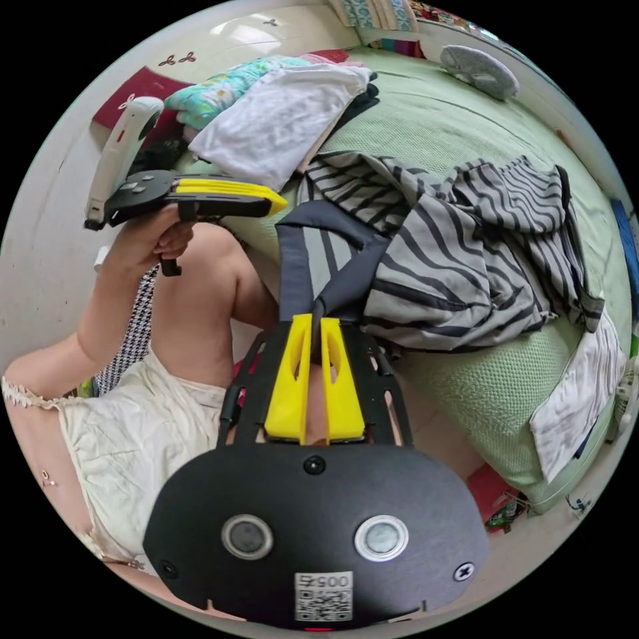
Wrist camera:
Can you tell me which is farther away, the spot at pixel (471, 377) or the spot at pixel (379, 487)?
spot at pixel (471, 377)
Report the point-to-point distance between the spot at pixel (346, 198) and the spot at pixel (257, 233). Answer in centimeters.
18.4
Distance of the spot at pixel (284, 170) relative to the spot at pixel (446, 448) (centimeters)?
98.3
